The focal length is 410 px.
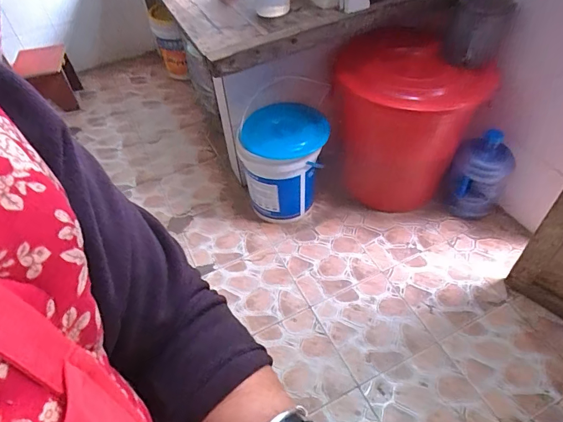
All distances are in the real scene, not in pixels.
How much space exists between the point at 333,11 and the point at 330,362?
107.4cm

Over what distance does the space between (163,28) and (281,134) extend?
4.208ft

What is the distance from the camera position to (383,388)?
1211mm

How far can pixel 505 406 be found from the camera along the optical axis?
115.1 cm

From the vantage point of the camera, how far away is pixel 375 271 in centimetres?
147.3

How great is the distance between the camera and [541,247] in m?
1.205

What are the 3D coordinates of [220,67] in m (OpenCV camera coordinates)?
(-0.162, -0.384, 1.094)

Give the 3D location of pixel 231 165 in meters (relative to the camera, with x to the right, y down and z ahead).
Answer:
(-0.232, -0.209, 1.893)

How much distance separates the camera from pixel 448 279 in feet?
4.674

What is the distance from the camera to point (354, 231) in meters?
1.609

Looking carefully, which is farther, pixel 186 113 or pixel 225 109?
pixel 186 113

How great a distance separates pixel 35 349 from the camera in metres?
0.153

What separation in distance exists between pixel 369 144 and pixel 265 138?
1.294ft

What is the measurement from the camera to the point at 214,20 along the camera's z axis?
123.0cm

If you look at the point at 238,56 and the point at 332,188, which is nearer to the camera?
the point at 238,56

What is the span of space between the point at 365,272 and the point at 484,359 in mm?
452

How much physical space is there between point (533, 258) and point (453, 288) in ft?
0.870

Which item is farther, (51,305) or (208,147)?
(208,147)

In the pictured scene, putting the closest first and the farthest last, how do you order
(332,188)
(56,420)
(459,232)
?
(56,420), (459,232), (332,188)

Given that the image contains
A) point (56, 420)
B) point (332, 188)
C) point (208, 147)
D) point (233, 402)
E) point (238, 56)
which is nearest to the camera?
point (56, 420)

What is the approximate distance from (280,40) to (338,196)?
31.16 inches

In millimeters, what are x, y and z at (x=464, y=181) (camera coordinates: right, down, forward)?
(682, -110, 1524)

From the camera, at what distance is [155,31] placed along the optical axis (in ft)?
7.508
